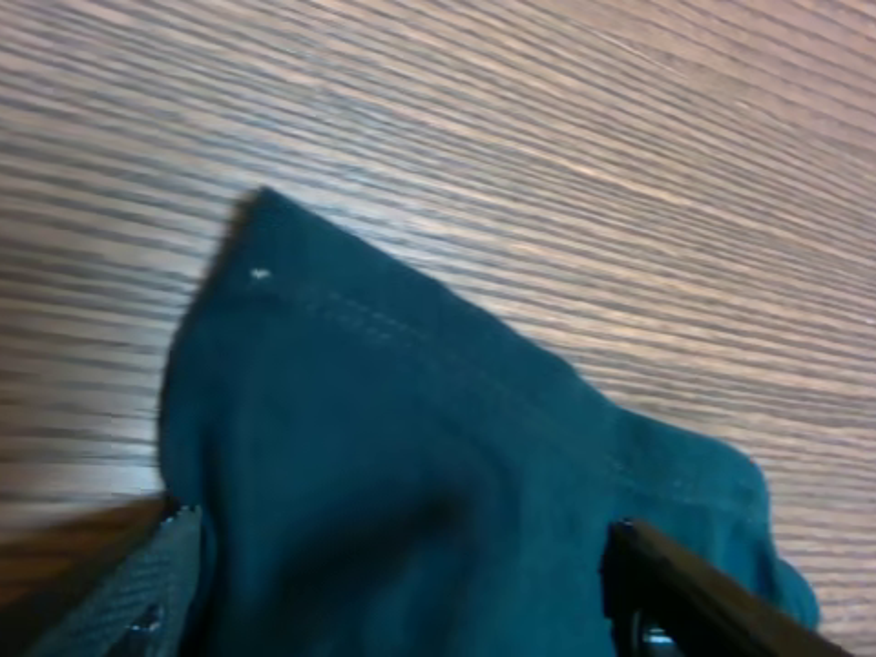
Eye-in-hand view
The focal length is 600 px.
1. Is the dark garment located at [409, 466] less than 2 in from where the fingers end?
Yes
